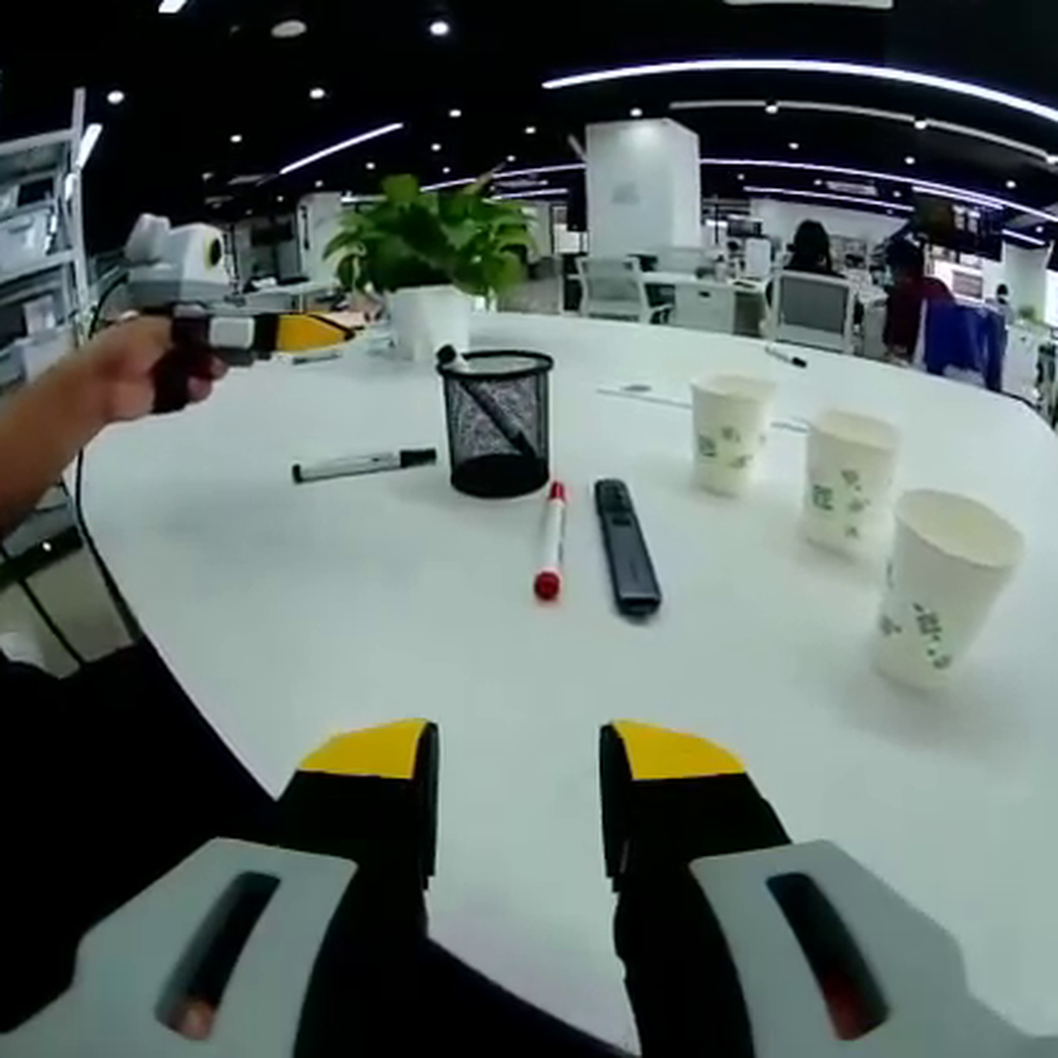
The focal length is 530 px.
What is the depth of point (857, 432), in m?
0.297
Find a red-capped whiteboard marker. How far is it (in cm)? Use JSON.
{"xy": [547, 583], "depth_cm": 28.7}
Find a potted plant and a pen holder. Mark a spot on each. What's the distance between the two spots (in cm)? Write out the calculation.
Potted plant: at (429, 250), depth: about 77.3 cm
Pen holder: at (497, 389), depth: about 37.1 cm
Difference across the image: about 32.2 cm
Depth difference = 77.3 - 37.1 = 40.2 cm
Straight-line distance = sqrt(difference across the image^2 + depth difference^2) = sqrt(32.2^2 + 40.2^2) = 51.5 cm
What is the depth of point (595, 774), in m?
0.183
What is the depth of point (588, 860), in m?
0.148
